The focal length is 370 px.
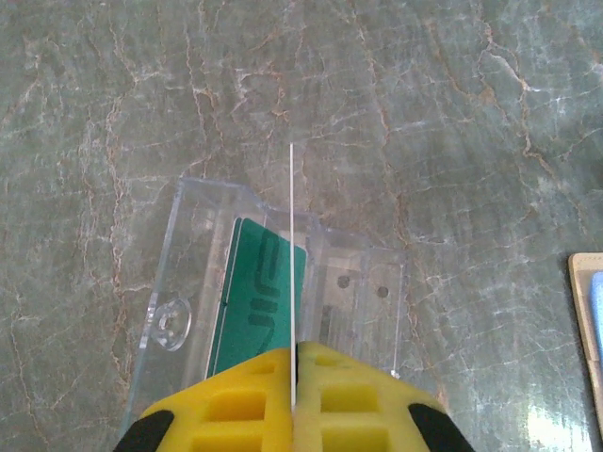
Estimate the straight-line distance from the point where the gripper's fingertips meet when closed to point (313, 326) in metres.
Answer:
0.12

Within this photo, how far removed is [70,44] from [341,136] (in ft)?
0.69

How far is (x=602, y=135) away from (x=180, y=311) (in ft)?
0.93

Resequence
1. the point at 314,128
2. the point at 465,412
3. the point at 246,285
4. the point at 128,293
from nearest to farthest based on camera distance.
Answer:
the point at 246,285 → the point at 465,412 → the point at 128,293 → the point at 314,128

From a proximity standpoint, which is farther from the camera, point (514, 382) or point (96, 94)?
point (96, 94)

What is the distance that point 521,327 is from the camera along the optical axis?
0.673 feet

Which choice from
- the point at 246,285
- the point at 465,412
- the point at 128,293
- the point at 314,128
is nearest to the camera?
the point at 246,285

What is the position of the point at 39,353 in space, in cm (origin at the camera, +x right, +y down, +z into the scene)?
(-14.8, 7.3, 21.1)

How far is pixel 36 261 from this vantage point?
22.5cm

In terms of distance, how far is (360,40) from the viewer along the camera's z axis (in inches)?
10.18

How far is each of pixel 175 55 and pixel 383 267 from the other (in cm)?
20.5

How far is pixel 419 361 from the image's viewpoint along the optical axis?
20.2cm

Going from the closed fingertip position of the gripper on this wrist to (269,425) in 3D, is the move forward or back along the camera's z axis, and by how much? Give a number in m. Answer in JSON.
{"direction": "back", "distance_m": 0.035}

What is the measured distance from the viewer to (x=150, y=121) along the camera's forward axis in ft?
0.81

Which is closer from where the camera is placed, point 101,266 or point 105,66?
point 101,266

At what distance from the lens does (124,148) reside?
0.797 ft

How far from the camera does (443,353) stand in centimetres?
20.3

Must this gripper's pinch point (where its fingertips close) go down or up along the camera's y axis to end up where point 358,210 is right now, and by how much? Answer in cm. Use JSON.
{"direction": "up", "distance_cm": 4.5}

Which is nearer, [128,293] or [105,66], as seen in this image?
[128,293]

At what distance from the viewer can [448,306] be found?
0.687ft

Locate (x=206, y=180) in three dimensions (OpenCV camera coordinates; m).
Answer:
(-0.057, -0.030, 0.235)

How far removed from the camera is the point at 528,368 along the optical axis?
0.654 ft

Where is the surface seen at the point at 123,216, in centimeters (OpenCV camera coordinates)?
(-10.8, -0.7, 23.1)

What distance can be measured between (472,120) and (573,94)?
7.0 cm

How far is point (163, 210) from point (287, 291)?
0.12m

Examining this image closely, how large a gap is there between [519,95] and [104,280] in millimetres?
289

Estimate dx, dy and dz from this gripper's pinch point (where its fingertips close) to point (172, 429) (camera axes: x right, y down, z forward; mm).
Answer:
(-21, -3, -36)
